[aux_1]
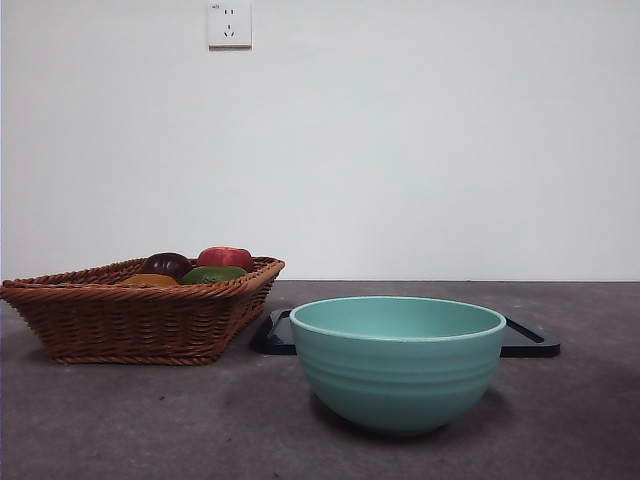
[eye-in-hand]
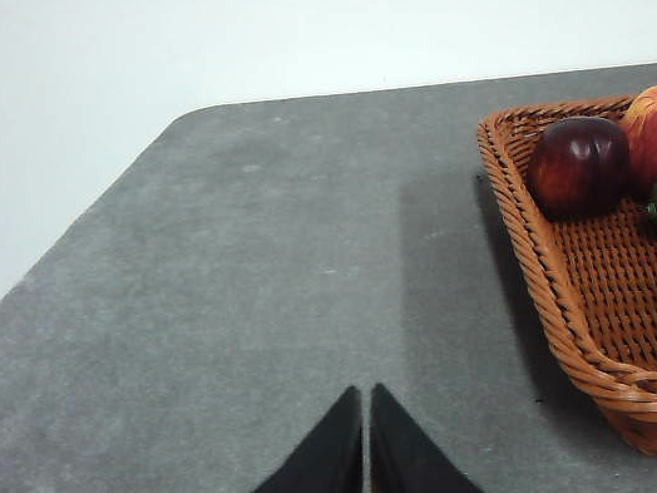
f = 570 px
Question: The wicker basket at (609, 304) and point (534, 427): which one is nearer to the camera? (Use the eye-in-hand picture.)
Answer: point (534, 427)

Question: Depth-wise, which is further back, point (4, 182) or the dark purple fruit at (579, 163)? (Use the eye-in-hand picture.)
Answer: point (4, 182)

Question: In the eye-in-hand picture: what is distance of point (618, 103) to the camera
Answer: 392 mm

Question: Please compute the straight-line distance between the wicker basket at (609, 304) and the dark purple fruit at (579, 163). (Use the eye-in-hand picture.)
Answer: 91 mm

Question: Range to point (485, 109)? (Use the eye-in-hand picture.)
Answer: 609 mm

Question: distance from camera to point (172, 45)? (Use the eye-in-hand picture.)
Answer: 708 mm

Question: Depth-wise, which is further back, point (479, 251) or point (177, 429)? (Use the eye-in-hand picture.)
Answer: point (479, 251)

